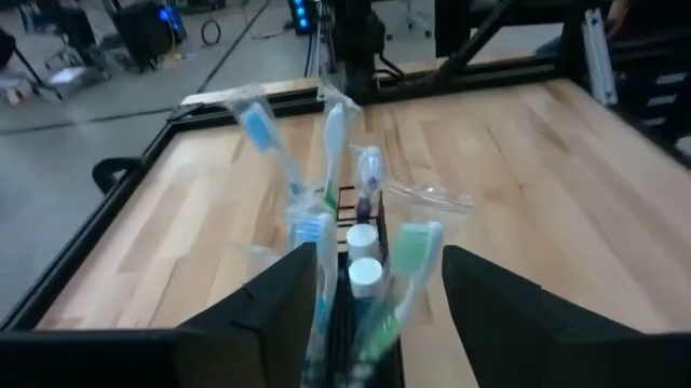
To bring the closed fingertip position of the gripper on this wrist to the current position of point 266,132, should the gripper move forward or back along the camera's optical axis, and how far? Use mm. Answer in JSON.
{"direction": "forward", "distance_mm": 132}

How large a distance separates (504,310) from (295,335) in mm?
46

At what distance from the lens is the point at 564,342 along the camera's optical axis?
0.055m

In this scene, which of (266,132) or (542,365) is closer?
(542,365)

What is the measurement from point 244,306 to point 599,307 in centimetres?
31.7

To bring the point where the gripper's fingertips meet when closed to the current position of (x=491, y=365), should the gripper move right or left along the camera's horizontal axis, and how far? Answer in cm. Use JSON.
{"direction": "right", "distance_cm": 2.2}

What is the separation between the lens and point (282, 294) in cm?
7.1

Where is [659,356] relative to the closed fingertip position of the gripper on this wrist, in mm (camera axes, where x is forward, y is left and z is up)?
(-69, -26, 0)

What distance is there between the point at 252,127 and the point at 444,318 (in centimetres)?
21.8

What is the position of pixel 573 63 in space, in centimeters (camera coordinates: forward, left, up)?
(57.6, -37.5, 22.4)

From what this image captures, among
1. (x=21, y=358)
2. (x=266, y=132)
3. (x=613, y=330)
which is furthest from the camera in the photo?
(x=266, y=132)

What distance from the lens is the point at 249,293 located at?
7.1 centimetres

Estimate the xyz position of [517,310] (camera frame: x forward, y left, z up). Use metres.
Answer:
(0.067, -0.033, -0.022)

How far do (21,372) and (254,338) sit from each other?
2.8 cm

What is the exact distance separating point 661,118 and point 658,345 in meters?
0.858

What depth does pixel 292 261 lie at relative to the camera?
0.297 ft

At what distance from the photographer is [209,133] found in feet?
2.023

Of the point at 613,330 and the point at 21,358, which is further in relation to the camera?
the point at 613,330

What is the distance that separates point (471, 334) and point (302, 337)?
0.042 m

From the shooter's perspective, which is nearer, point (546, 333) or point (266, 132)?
point (546, 333)

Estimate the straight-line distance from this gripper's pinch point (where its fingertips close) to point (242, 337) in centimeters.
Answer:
6.3

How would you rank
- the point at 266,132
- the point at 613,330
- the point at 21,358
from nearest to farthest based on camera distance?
1. the point at 21,358
2. the point at 613,330
3. the point at 266,132

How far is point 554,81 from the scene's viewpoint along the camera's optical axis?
23.73 inches

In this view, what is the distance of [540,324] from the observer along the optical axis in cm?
6.1

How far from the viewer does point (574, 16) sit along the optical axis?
21.40 inches

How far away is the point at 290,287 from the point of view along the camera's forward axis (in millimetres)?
75

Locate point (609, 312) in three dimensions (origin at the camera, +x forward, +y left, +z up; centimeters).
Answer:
(27.7, -20.9, -9.2)
